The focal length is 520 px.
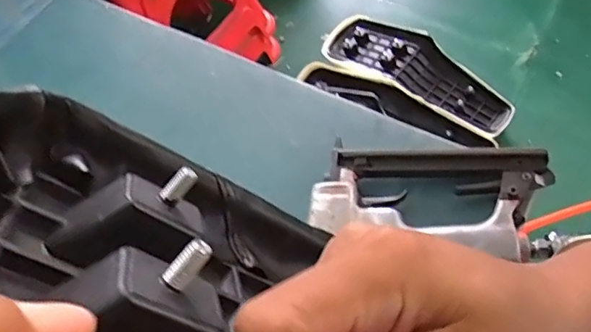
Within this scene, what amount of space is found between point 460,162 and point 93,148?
0.937 ft

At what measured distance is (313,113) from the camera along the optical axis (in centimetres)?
49.8

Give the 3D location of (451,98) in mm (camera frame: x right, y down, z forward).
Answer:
(400, -172, 1277)

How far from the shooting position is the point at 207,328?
139 mm

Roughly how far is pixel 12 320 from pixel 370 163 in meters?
0.356

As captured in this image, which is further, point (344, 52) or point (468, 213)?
point (344, 52)

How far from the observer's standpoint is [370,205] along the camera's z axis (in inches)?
16.09

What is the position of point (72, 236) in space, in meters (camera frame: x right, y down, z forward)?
(-0.066, 0.021, 0.174)

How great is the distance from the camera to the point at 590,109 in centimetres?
133.2

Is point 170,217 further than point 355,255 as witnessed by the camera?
Yes

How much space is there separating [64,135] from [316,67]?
1221mm

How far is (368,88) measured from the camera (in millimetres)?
1225

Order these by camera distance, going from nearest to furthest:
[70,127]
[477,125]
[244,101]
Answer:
[70,127]
[244,101]
[477,125]

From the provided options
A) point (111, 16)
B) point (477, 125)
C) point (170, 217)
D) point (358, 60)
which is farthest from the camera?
point (358, 60)

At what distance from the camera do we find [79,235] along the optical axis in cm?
17.3

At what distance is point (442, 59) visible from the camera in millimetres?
1287

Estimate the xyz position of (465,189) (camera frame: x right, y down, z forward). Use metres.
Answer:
(0.138, 0.020, 0.407)

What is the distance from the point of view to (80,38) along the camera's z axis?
0.635 metres

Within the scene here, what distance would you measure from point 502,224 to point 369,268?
0.271 m

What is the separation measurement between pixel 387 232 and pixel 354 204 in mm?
255

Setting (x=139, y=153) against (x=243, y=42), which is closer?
(x=139, y=153)

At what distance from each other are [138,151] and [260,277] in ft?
0.245

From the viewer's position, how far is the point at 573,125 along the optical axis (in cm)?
132.2
